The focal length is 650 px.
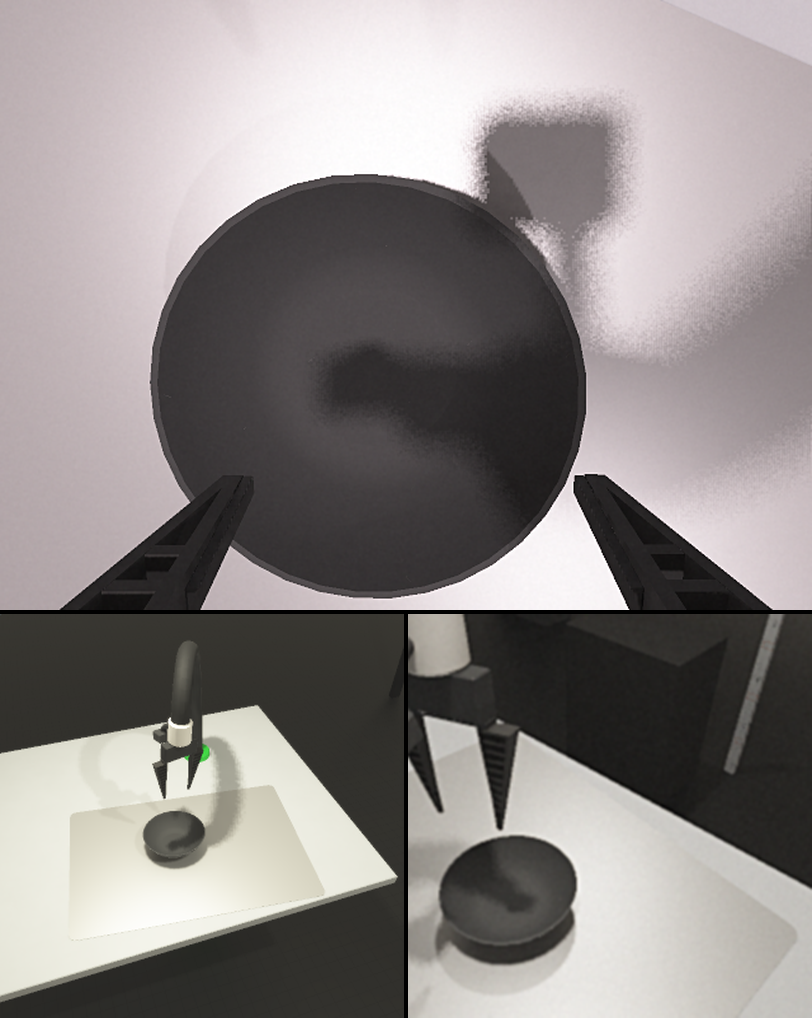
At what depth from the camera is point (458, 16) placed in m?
0.272

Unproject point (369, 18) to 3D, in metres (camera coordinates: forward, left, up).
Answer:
(0.275, 0.016, 0.120)

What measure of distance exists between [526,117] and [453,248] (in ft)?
0.214

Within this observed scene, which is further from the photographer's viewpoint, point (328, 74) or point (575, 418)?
point (328, 74)

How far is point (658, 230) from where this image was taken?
11.04 inches

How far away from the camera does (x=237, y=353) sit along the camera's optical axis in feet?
0.938

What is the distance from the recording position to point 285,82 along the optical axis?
28.2 cm

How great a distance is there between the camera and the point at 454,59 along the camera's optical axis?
0.902 ft

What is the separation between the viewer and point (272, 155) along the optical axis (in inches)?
11.30

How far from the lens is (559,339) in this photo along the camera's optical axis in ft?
0.823

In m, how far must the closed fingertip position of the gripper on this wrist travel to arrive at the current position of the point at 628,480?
0.196

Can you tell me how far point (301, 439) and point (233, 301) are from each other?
0.238 feet

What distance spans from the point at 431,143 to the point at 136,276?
0.482ft

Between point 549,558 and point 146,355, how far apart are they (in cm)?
21.2

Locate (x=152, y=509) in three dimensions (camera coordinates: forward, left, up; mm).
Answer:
(319, 124, -99)

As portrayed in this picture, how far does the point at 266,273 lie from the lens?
0.908ft

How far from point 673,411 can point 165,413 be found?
21.8 centimetres

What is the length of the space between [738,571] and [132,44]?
0.361 meters

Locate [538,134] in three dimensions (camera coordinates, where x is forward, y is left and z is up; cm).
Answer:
(27.8, -5.6, 7.2)

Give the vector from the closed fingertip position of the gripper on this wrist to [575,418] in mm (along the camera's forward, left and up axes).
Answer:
(113, -63, -6)

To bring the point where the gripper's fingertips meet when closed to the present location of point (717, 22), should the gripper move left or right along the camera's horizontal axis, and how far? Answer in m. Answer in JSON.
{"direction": "right", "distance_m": 0.126}

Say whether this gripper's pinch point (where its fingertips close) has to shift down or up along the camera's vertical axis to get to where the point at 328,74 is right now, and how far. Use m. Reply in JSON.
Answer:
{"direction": "up", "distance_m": 0.136}

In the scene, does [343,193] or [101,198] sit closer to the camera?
[343,193]

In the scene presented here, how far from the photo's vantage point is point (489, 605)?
0.315 metres
